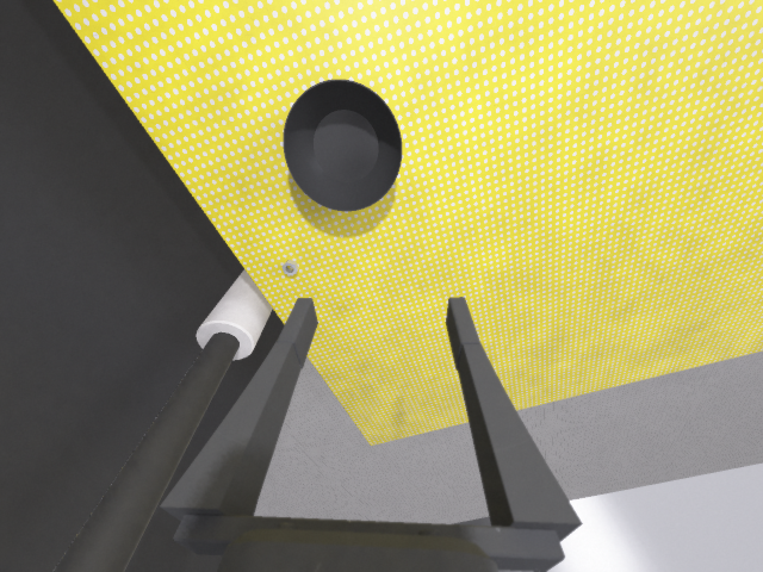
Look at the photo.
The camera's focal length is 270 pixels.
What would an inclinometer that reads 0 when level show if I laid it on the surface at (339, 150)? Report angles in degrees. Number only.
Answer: 0
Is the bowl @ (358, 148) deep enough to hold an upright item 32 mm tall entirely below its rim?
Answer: yes
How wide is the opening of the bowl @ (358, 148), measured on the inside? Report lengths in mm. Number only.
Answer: 119
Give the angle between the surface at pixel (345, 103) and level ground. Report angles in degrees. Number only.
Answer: 48
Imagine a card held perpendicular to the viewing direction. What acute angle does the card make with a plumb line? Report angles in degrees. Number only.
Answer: 58
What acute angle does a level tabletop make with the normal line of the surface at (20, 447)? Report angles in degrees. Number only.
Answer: 0
